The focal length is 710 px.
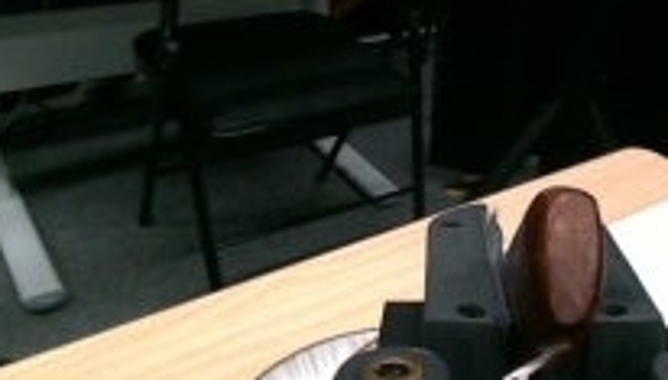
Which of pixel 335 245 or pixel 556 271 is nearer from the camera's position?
pixel 556 271

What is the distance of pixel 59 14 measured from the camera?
1.546m

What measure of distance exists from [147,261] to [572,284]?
1.499 m

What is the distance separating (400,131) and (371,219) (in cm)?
42.0

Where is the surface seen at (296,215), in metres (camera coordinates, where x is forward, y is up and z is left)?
(1.632, -0.061, 0.077)

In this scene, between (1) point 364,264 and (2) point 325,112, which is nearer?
(1) point 364,264

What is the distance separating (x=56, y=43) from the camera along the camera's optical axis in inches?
60.29

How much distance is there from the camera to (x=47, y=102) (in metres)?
2.002

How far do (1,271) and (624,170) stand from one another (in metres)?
1.269

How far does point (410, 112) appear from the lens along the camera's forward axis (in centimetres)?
126.2

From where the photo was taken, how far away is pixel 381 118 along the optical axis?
1248 mm

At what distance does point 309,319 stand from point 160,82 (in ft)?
2.783

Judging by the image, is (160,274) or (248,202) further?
(248,202)

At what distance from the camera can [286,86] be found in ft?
4.031

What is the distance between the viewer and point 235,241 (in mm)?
1542

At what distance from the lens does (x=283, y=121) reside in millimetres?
1166

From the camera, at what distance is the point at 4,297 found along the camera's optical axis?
142.2cm

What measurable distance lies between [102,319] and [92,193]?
438 millimetres

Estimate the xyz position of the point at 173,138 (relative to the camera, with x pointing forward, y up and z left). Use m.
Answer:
(1.862, 0.122, 0.383)

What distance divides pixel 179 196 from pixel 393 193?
19.39 inches

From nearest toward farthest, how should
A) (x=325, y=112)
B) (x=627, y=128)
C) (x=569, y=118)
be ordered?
(x=325, y=112) < (x=627, y=128) < (x=569, y=118)

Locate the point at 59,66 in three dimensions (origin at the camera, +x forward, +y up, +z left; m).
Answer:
(1.555, 0.238, 0.532)

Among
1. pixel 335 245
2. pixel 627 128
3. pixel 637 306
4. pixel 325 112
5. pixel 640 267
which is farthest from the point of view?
pixel 335 245
